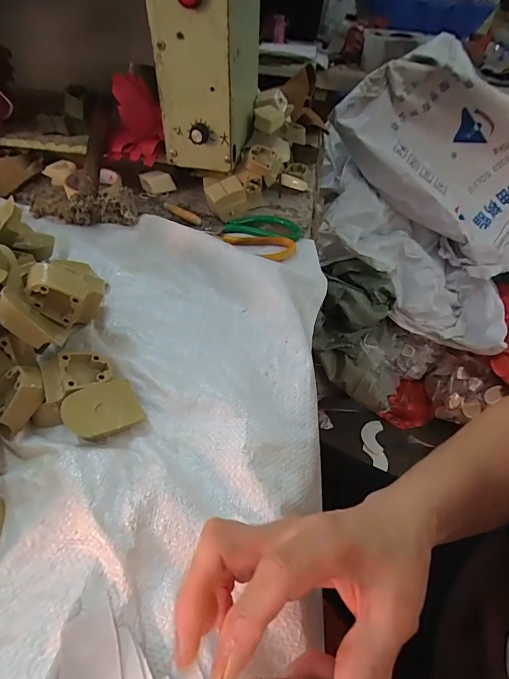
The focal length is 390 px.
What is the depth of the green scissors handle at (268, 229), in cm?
52.9
